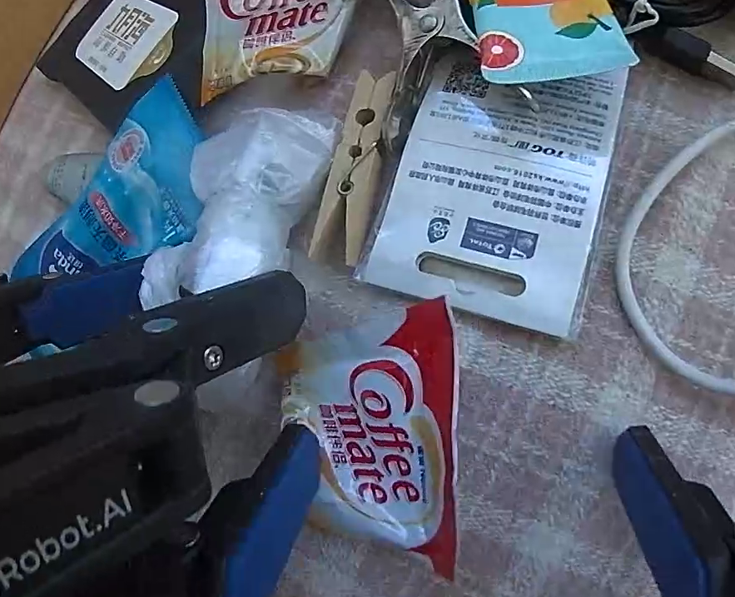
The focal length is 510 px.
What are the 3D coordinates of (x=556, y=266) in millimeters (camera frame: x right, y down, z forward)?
(46, -8, 118)

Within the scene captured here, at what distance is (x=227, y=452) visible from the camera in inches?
5.87

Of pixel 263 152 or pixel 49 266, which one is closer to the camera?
pixel 263 152

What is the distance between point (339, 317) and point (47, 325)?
0.083 metres

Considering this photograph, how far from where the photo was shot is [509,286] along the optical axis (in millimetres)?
123

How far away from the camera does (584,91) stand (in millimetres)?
123

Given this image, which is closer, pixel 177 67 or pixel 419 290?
pixel 419 290

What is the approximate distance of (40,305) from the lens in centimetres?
11.9

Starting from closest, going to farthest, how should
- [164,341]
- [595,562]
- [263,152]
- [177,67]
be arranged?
[164,341] < [595,562] < [263,152] < [177,67]

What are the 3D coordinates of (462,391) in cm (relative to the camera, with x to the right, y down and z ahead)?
(2.4, 2.4, 12.8)

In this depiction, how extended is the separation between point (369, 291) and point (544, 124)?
0.065 m

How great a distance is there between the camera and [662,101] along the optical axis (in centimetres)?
12.0

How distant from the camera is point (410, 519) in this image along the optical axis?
0.401 feet

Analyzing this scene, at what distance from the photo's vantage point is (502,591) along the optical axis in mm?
115

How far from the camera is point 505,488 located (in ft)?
0.393

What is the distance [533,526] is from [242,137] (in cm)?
13.2
